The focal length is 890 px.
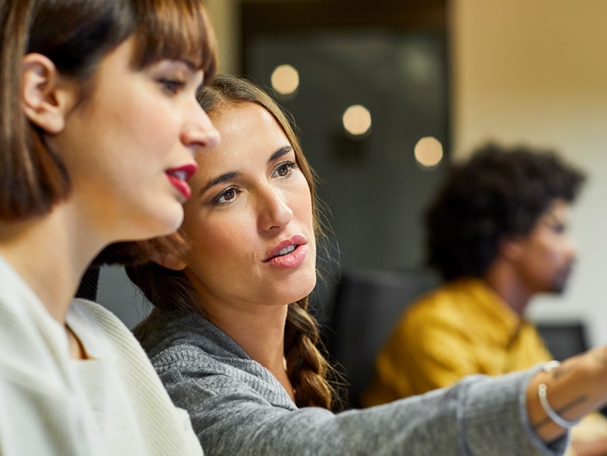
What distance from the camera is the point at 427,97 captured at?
156 inches

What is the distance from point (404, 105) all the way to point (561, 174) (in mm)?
1413

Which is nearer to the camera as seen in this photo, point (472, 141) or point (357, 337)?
point (357, 337)

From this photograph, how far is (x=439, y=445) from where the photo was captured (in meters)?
0.60

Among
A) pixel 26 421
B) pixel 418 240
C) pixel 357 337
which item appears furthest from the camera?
pixel 418 240

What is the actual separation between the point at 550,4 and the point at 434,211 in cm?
144

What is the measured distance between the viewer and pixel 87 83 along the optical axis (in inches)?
25.5

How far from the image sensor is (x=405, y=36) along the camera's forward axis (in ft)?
13.1

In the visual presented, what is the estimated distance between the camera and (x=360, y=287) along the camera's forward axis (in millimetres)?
2277

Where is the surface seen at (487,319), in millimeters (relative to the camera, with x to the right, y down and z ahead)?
(479, 237, 2302)

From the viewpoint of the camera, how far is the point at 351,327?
2.25m

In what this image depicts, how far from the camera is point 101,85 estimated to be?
0.65m

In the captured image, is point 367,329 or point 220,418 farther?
point 367,329

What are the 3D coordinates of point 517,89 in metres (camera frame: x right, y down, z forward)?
(0.90, -0.58, 3.69)

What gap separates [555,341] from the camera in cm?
317

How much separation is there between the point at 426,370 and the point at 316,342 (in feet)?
3.35

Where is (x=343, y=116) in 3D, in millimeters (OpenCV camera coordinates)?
(182, -503, 4028)

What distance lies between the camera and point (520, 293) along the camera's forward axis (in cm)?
254

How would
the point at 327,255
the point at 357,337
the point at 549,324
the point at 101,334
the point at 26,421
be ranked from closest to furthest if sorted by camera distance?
1. the point at 26,421
2. the point at 101,334
3. the point at 327,255
4. the point at 357,337
5. the point at 549,324

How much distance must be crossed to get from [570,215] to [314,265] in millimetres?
2875

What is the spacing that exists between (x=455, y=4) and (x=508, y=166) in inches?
54.0

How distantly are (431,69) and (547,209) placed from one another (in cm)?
151

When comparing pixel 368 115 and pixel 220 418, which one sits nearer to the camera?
pixel 220 418
